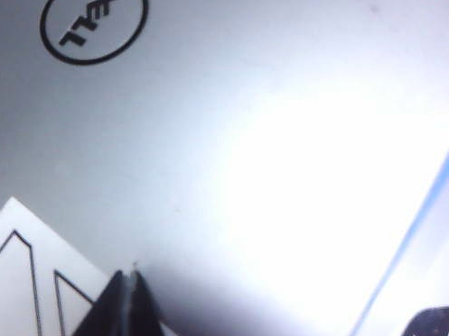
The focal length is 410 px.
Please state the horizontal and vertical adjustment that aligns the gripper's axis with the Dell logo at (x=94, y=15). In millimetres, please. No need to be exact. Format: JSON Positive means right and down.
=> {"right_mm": -19, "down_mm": -40}
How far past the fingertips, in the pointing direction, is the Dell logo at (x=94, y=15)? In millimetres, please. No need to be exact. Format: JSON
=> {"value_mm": 88}
